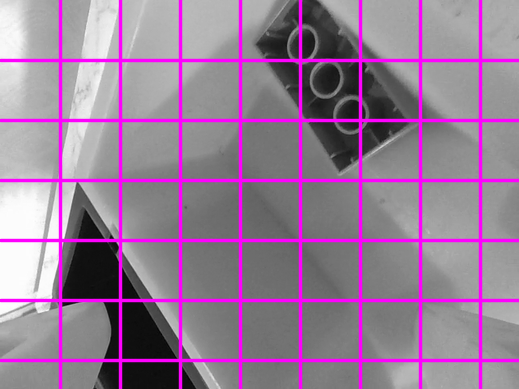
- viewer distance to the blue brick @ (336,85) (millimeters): 117
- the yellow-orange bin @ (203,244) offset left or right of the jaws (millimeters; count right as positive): -24
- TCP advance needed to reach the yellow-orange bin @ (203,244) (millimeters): 43
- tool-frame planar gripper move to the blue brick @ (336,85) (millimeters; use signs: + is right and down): (27, -60)
